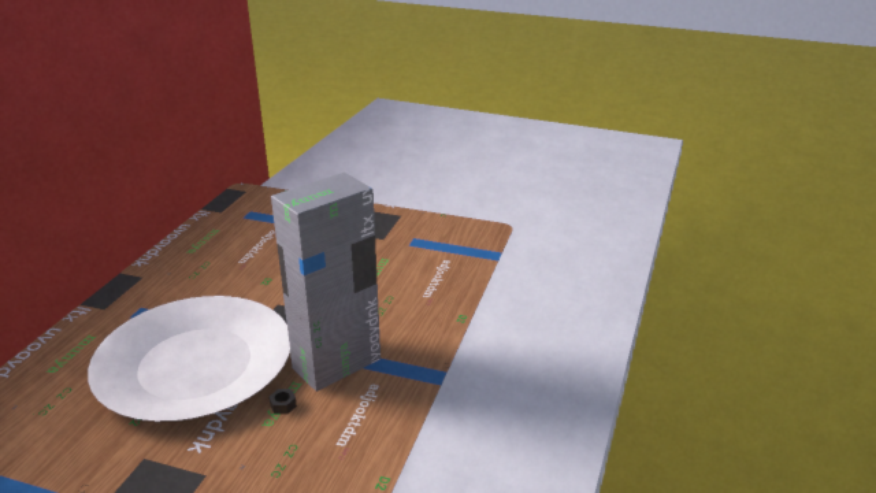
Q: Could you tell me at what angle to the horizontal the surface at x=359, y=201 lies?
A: 89 deg
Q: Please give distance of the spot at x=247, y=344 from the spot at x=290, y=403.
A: 9.9 cm
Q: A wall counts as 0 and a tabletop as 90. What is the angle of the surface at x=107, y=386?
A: 74 deg
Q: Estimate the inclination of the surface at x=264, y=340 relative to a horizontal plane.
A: 19 deg
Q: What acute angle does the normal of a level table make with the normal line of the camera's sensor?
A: 59 deg
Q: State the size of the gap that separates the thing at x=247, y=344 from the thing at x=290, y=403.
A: 0.9 cm
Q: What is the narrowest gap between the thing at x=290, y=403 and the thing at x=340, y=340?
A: 1.9 cm
